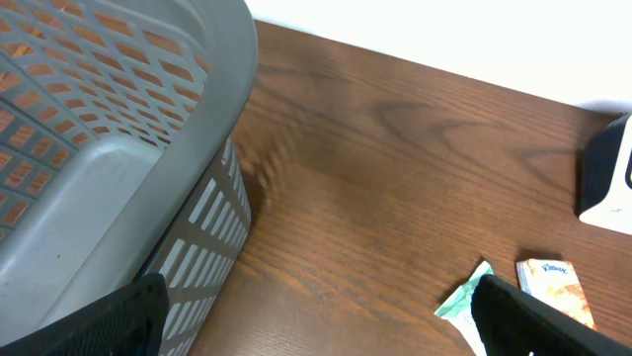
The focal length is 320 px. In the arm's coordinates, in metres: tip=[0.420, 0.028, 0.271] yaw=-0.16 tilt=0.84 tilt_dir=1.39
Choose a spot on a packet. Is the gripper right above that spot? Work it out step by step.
Packet: at (455, 310)
Where the gripper would land: (308, 303)
Gap right in the picture ≈ 0.163 m
Gap up in the picture ≈ -0.005 m
Picture right, in the arm's axes = (cos(yaw), sin(yaw)) = (cos(-0.16), sin(-0.16)) = (0.987, -0.159)
Picture up, in the arm's axes = (-sin(yaw), cos(yaw)) = (0.159, 0.987)
Move = gap right · picture right + gap up · picture up = 0.163 · (0.987, -0.159) + (-0.005) · (0.159, 0.987) = (0.160, -0.031) m
New position = tip + move = (0.420, 0.028) + (0.160, -0.031) = (0.580, -0.003) m
Length of the move = √(0.160² + (-0.031)²) = 0.163 m
Lined up (within 0.02 m)? 0.163 ≥ 0.02, so no
